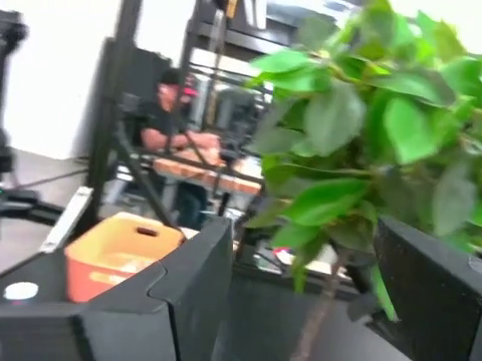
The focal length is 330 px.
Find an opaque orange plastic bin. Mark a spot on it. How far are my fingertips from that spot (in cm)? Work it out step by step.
Where the fingertips would meet: at (309, 236), depth: about 10.9 cm
Opaque orange plastic bin: at (131, 241), depth: about 68.9 cm
Forward = object depth - fingertip depth = 68.9 - 10.9 = 58.0 cm
Right of the fingertips: about -32.2 cm
Down from the fingertips: about 11.0 cm
Distance = sqrt(forward^2 + right^2 + down^2) = sqrt(58.0^2 + (-32.2)^2 + 11.0^2) = 67.2 cm
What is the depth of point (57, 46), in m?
3.01
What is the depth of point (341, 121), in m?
0.20
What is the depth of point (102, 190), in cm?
71.3
